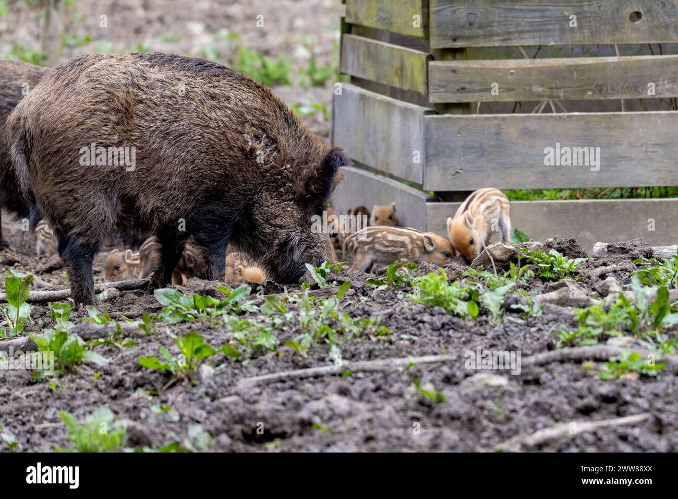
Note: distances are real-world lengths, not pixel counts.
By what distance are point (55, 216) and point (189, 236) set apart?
37.2 inches

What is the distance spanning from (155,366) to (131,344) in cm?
56

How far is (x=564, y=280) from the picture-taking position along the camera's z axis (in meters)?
4.46

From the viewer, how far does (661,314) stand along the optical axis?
11.7ft

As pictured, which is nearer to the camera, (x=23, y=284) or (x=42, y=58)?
(x=23, y=284)

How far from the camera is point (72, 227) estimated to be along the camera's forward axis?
5387mm

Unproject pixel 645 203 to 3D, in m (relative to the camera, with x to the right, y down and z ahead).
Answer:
(2.40, -0.36, 6.51)

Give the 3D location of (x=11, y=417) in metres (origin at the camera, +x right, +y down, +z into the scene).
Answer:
(-1.45, 0.74, 3.70)

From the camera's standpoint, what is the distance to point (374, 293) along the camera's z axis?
4582 millimetres

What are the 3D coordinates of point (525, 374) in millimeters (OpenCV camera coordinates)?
(734, 491, 3271)

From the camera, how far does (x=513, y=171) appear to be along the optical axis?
6.38 m

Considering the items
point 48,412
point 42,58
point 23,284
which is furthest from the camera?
point 42,58

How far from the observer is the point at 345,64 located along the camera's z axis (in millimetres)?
8148

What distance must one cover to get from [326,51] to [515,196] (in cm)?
791

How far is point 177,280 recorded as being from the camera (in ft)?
22.4

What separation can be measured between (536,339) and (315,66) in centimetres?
1031

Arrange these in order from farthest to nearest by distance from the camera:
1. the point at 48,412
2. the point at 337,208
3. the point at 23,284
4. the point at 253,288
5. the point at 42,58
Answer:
1. the point at 42,58
2. the point at 337,208
3. the point at 253,288
4. the point at 23,284
5. the point at 48,412

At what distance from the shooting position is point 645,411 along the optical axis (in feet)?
9.59

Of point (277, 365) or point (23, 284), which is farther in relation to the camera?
point (23, 284)

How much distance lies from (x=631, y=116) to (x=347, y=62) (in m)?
2.89

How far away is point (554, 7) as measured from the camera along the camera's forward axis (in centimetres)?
618

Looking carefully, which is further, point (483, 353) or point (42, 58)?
point (42, 58)

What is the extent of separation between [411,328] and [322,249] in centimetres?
235
